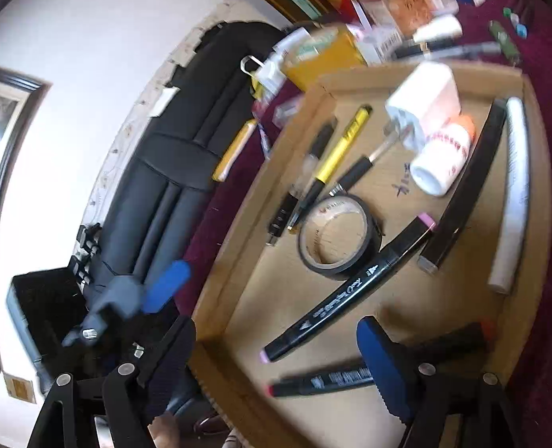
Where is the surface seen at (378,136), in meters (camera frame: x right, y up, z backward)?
(0.085, 0.075, -0.184)

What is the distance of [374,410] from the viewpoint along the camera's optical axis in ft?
0.338

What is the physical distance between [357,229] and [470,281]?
86 mm

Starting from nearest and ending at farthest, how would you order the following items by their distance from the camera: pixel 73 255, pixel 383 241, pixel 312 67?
pixel 383 241 < pixel 312 67 < pixel 73 255

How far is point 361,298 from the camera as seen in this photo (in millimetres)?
134

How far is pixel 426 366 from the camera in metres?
0.065

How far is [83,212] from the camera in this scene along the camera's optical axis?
0.948m

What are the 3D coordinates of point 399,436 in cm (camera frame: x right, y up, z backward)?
(7.1, -11.7, -8.4)

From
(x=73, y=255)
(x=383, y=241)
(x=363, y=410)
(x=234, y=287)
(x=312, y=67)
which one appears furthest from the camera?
(x=73, y=255)

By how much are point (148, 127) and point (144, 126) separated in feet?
0.320

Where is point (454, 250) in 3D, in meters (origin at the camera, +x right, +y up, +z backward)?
(0.102, -0.012, -0.112)

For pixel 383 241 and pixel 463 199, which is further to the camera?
pixel 383 241

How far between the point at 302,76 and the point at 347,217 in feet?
0.684

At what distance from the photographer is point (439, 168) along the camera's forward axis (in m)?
0.120

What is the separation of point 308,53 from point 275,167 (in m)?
0.203

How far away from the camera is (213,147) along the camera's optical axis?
1.047 metres

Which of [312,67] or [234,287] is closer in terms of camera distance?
[234,287]

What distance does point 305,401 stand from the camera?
13.5 centimetres

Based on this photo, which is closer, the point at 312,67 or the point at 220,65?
the point at 312,67

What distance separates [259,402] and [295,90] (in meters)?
0.376

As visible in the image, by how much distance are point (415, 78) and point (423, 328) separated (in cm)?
15.8

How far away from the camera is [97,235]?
3.198ft

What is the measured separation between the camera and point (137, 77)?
99.3cm
